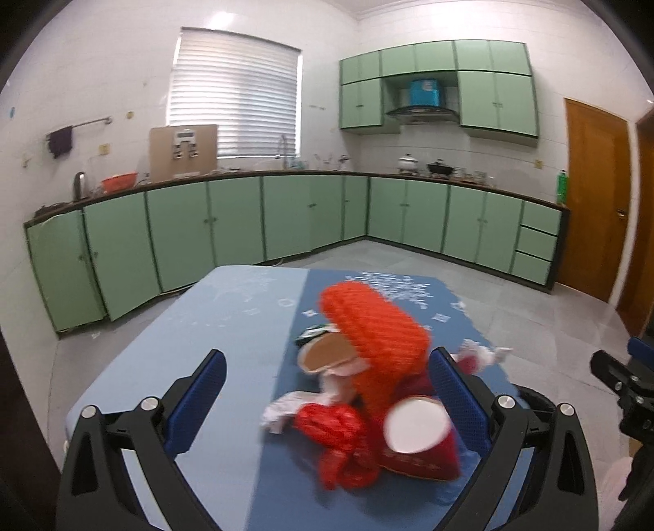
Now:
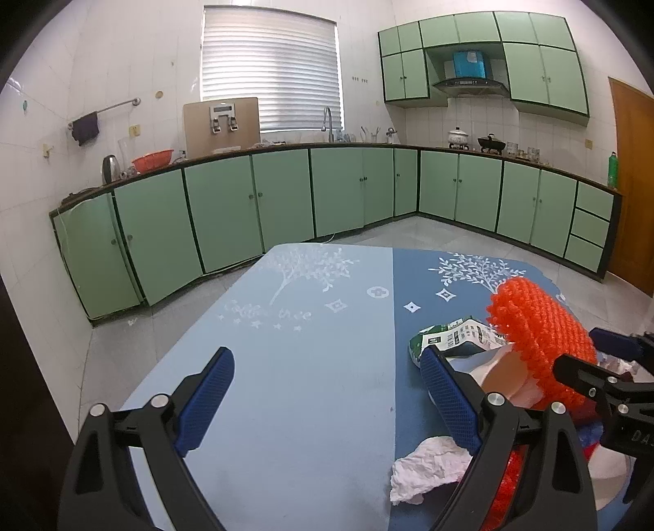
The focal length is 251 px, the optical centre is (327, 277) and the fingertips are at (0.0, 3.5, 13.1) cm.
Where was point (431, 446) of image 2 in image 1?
[288, 396]
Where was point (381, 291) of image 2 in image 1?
[288, 301]
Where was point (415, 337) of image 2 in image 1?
[302, 332]
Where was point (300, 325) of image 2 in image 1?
[223, 324]
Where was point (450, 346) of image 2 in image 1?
[316, 335]
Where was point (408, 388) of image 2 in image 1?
[291, 365]
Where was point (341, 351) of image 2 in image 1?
[247, 341]
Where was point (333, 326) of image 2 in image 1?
[246, 325]
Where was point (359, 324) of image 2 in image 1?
[265, 324]
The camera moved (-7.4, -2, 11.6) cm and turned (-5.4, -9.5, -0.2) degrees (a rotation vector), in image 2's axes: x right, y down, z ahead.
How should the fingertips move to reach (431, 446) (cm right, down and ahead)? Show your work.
Same point in image 1: (288, 396)
Lens distortion: too large to triangulate
Depth ≈ 13.6 cm
Right of the camera ≈ 7.3 cm
Down from the camera ≈ 11.9 cm
Offset = (right, down, depth) - fingertips = (7.3, 11.9, 13.6) - (0.0, 3.5, 13.1) = (7.3, 8.4, 0.5) cm
Is that point where the fingertips would close? no
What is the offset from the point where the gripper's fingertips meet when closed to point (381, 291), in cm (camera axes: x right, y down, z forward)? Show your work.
Same point in image 1: (288, 301)
Lens distortion: small
With the camera's turn undone = (288, 301) rotated by (5.4, 9.5, 0.2) degrees = (330, 277)
Parallax in x = 330 - 381 = -51 px
Pixels from centre = 330 - 327 = 3 px
Depth = (focal length · move right - pixels from centre · move ahead) / parallax = (251 · (-7.4) - 3 · 11.6) / (-51) = (-1857.4 - 34.8) / (-51) = -1892.2 / (-51) = 37.1 cm
Right of the camera = (x - centre x) · depth / focal length = (381 - 327) · 37.1 / 251 = 8.0 cm
Down from the camera = (y - centre y) · depth / focal length = (291 - 277) · 37.1 / 251 = 2.1 cm
Offset = (right, down, depth) - fingertips = (8.0, 2.1, 37.1) - (0.0, 3.5, 13.1) = (8.0, -1.4, 24.0) cm
Is that point where the fingertips would close? no
